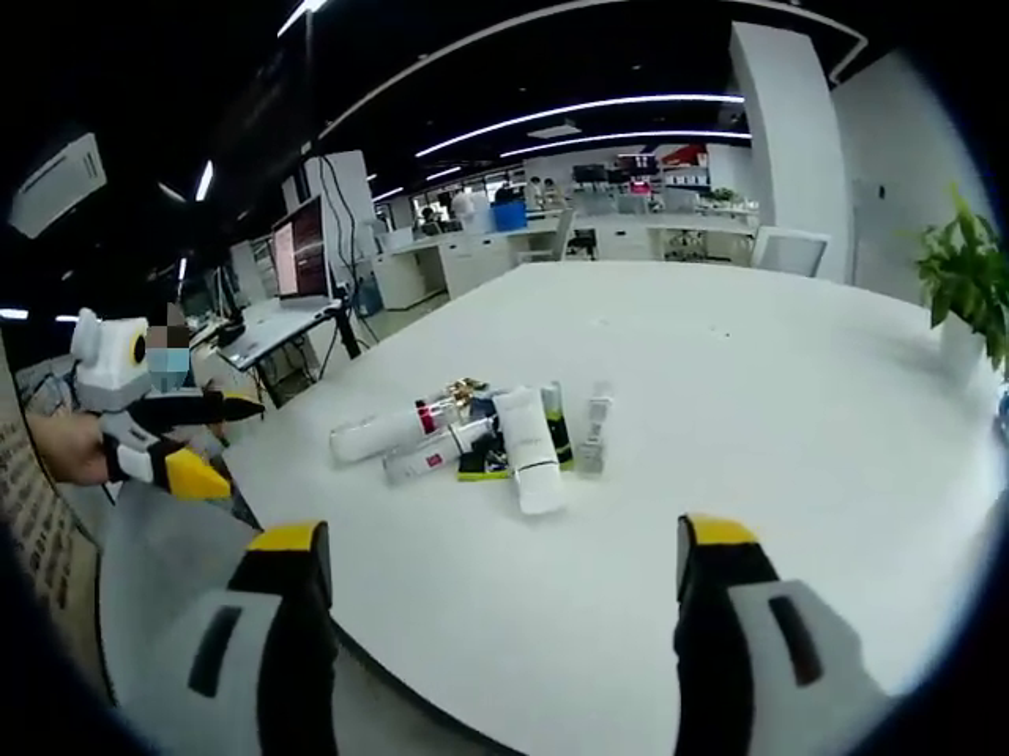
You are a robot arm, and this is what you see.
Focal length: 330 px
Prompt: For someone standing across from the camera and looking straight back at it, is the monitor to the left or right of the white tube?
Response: right

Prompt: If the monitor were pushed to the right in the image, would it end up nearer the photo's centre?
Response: yes

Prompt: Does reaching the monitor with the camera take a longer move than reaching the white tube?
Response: yes

